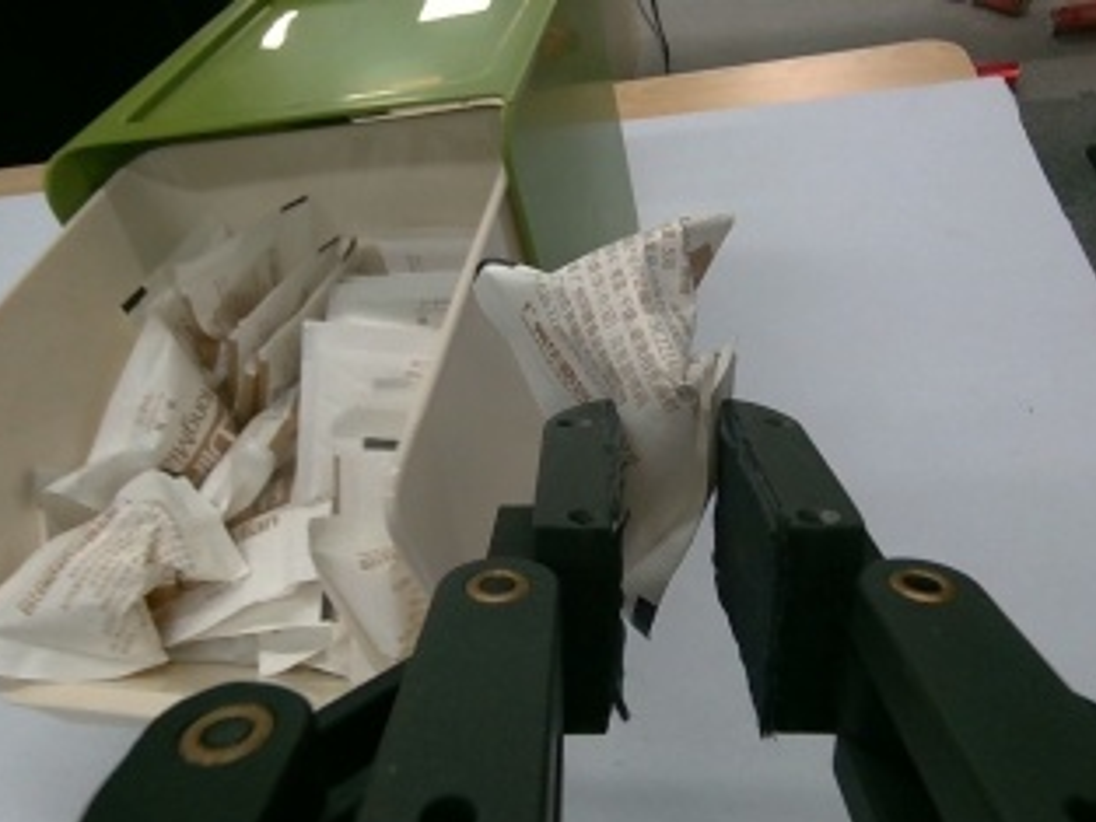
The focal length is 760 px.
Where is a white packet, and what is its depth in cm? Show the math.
Location: (68, 631)
Edges: (62, 536), (154, 663)
Span in pixels = √((154 − 62)² + (663 − 536)²) = 157 px
Real span ≈ 4.0 cm
Depth = focal length × real span ÷ span in pixels = 760 × 4.0 ÷ 157 = 19.4 cm
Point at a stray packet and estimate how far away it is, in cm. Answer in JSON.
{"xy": [166, 428], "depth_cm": 22.2}
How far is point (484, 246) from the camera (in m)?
0.173
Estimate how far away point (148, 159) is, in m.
0.230
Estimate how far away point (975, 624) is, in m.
0.065
